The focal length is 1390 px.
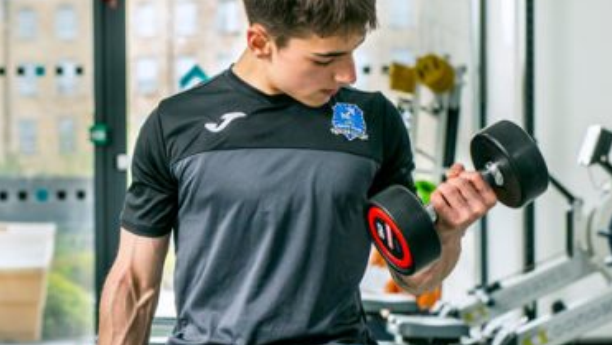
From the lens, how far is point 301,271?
2105 mm

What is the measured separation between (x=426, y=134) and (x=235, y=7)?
1.28 m

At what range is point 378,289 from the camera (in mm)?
6043

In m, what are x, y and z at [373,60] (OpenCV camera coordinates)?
(0.36, -0.59, 7.45)

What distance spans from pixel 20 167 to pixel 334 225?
5626 mm

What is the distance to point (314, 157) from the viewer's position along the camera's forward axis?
2.15 meters

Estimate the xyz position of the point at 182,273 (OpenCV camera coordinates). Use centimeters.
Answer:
(-19, 16, 217)

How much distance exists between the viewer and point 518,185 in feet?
7.11

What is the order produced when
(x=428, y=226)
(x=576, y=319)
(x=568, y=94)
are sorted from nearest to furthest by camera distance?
(x=428, y=226)
(x=576, y=319)
(x=568, y=94)

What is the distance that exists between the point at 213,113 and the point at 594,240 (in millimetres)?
3869

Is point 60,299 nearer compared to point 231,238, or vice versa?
point 231,238

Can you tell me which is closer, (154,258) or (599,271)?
(154,258)

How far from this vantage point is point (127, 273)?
7.23ft

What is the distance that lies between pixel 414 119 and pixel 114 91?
5.53 feet

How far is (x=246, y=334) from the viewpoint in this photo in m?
2.08

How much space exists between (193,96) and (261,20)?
0.62ft

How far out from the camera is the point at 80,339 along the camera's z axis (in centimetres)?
750

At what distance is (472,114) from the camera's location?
7264 millimetres

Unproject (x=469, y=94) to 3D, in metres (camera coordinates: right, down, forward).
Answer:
(0.84, -0.40, 7.29)

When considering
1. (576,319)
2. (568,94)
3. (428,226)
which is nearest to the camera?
(428,226)

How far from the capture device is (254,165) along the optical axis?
215cm

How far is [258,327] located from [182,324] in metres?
0.15

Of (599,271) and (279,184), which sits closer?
(279,184)
